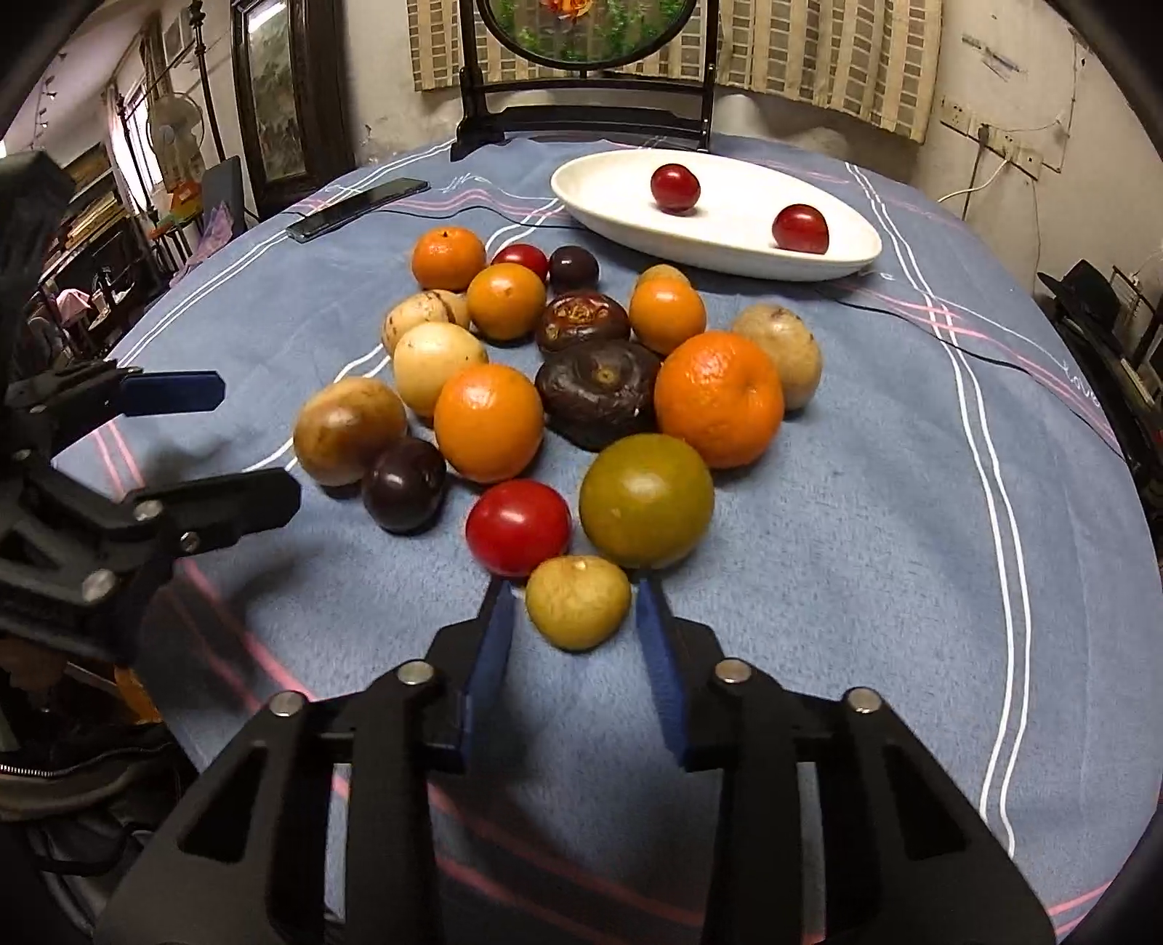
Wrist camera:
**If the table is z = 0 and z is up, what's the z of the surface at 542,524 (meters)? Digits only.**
0.019

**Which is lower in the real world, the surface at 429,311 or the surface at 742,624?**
surface at 742,624

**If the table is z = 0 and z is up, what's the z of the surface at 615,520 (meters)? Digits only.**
0.025

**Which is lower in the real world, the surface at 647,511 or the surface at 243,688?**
surface at 243,688

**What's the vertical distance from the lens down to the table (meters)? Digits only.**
0.123

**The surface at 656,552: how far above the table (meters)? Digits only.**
0.019

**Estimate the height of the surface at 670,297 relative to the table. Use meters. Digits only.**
0.025

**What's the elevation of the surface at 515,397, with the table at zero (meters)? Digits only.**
0.029

